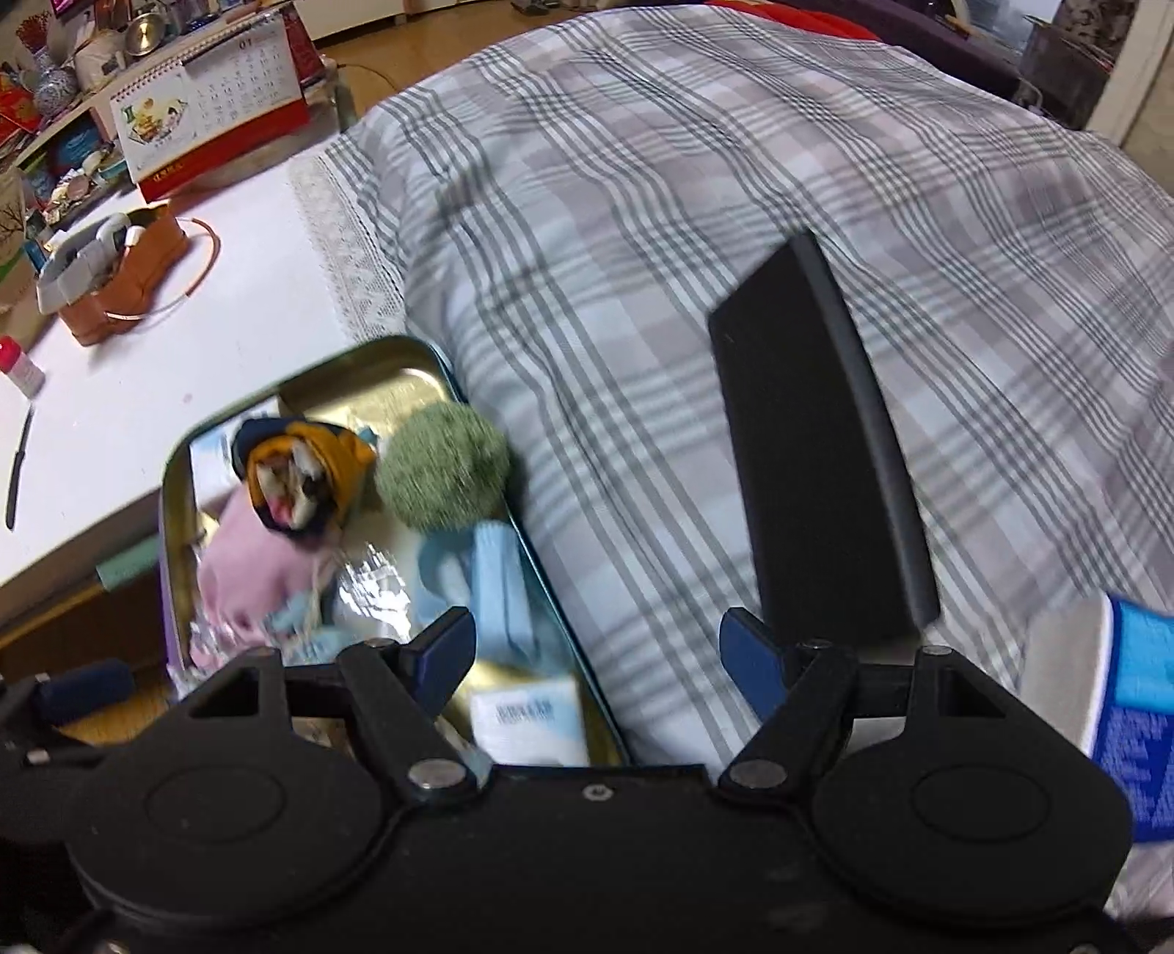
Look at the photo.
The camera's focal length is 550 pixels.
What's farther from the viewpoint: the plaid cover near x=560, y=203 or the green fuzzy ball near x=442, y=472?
the plaid cover
